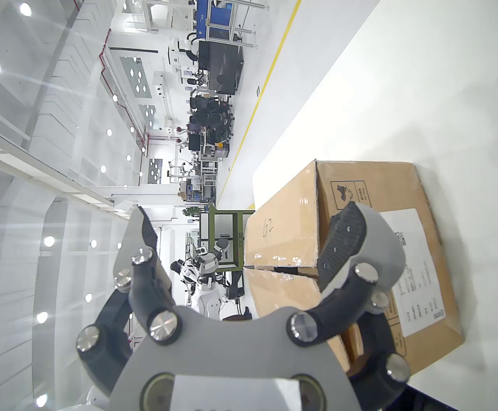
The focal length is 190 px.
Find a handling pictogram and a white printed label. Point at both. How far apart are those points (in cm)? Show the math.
Handling pictogram: at (348, 194), depth: about 21.4 cm
White printed label: at (416, 280), depth: about 20.0 cm
Offset across the image: about 12.8 cm
Depth offset = 21.4 - 20.0 = 1.4 cm
Distance = sqrt(offset across the image^2 + depth offset^2) = sqrt(12.8^2 + 1.4^2) = 12.9 cm
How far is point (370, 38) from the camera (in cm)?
29.9
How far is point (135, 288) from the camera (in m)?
0.069
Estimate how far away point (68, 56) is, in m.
3.594
